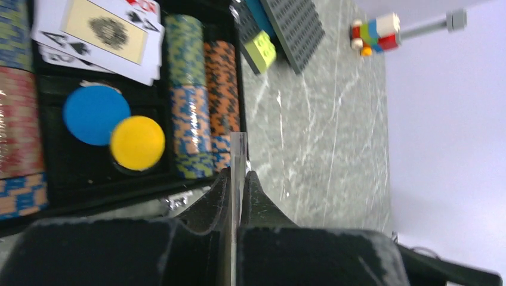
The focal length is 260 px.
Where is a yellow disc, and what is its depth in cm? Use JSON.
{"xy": [137, 142], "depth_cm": 23.4}
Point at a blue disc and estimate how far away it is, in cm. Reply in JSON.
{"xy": [95, 113], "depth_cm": 20.9}
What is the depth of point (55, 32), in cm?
18.8
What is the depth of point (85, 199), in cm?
19.2
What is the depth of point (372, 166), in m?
0.743
